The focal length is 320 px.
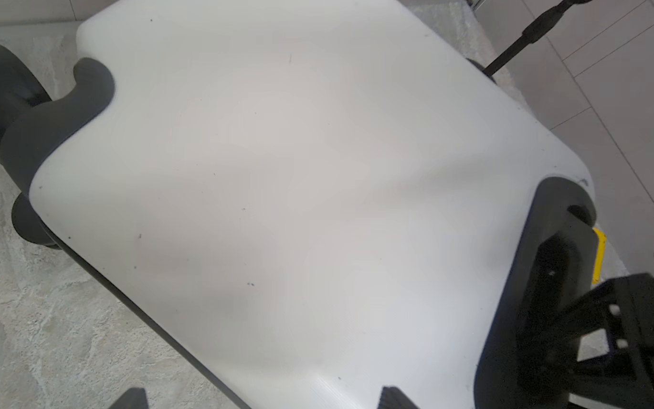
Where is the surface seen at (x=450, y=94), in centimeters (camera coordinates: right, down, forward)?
(9.0, -7.8, 26.8)

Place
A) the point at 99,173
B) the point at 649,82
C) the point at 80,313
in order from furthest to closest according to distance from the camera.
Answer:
the point at 649,82 → the point at 80,313 → the point at 99,173

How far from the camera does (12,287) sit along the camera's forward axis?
0.255 meters

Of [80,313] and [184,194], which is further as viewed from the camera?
[80,313]

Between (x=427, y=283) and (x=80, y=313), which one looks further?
(x=80, y=313)

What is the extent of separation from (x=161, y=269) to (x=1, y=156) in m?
0.102

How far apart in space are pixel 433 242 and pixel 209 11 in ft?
0.660

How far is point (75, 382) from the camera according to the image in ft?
0.837

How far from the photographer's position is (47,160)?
5.56 inches

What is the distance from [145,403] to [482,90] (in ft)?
0.980

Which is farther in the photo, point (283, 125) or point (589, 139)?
point (589, 139)

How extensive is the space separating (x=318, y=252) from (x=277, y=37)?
5.51 inches

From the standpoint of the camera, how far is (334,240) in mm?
187

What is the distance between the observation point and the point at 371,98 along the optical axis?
0.234 metres

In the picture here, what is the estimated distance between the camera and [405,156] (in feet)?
0.750

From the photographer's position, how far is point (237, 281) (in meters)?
0.162

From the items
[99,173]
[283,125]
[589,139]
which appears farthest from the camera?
[589,139]

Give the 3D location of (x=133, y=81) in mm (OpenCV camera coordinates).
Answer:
(-112, -66, 169)

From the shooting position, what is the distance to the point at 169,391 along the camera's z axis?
0.287 metres

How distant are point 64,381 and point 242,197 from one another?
25.9cm

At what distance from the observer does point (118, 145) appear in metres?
0.156

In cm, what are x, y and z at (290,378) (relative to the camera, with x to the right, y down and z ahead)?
(-1.9, 8.2, 15.9)

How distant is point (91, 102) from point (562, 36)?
843 millimetres
